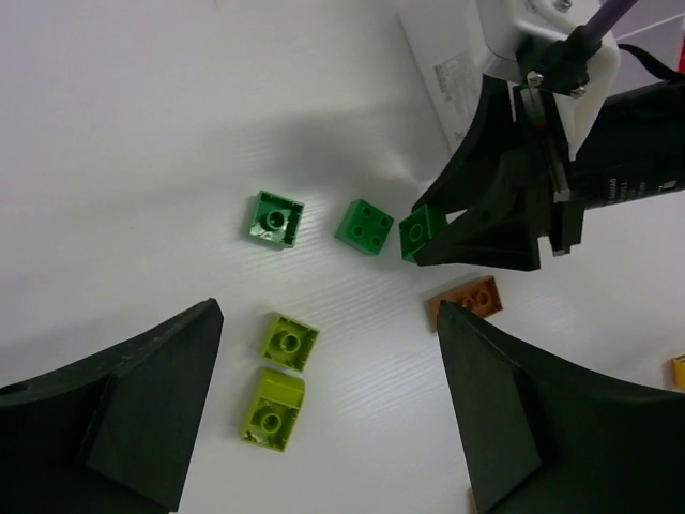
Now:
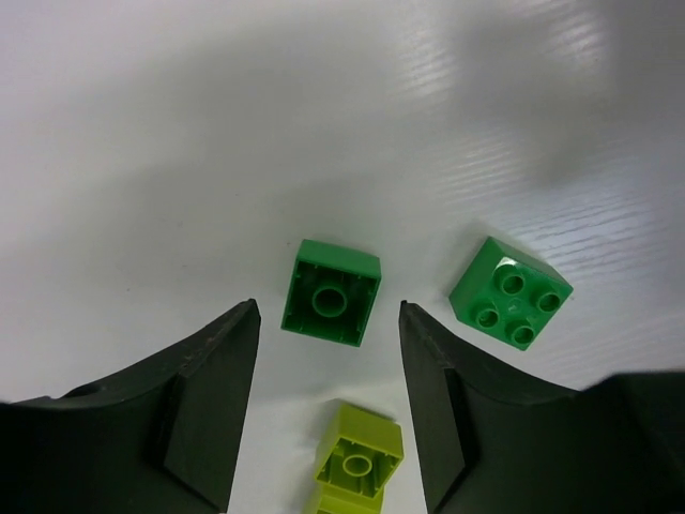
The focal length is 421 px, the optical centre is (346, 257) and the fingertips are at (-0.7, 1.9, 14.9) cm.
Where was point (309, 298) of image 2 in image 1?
[265, 215]
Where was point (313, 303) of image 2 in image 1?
[268, 218]
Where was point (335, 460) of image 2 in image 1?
[276, 339]
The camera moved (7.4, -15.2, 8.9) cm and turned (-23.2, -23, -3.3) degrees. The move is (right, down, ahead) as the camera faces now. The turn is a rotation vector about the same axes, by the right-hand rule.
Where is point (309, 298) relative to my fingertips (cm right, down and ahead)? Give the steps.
Match in image 1: (265, 215)
Lens distortion: small
Corrected for the turn = (265, 215) rotated by (23.2, 23, 3.3) degrees = (448, 21)
Parallax in y = 21 - 298 = -277 px
Pixels from centre = 21 - 257 = -236 px
Depth = (focal length × move down - pixels from centre × move ahead) / parallax = (421 × (-15.2) - (-236) × 8.9) / (-277) = (-6399.2 - (-2100.4)) / (-277) = -4298.8 / (-277) = 15.5 cm
Right of the camera = (x - centre x) × depth / focal length = (309 - 346) × 15.5 / 421 = -1.4 cm
Down from the camera = (y - centre y) × depth / focal length = (298 - 257) × 15.5 / 421 = 1.5 cm
Offset = (right, down, depth) - fingertips = (-1.4, 1.5, 15.5) - (-0.7, 1.9, 14.9) = (-0.7, -0.4, 0.6) cm
Would the fingertips close on that exact spot? maybe
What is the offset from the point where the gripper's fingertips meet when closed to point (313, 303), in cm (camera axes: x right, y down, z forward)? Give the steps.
Match in image 1: (268, 218)
Lens distortion: small
Corrected for the turn = (268, 218) rotated by (23.2, 23, 3.3) degrees = (451, 25)
Parallax in y = 25 - 303 = -278 px
Pixels from centre = 25 - 257 = -232 px
Depth = (focal length × move down - pixels from centre × move ahead) / parallax = (421 × (-15.2) - (-232) × 8.9) / (-278) = (-6399.2 - (-2064.8)) / (-278) = -4334.4 / (-278) = 15.6 cm
Right of the camera = (x - centre x) × depth / focal length = (313 - 346) × 15.6 / 421 = -1.2 cm
Down from the camera = (y - centre y) × depth / focal length = (303 - 257) × 15.6 / 421 = 1.7 cm
Offset = (right, down, depth) - fingertips = (-1.2, 1.7, 15.6) - (-0.7, 1.9, 14.9) = (-0.5, -0.2, 0.7) cm
Would the fingertips close on that exact spot? maybe
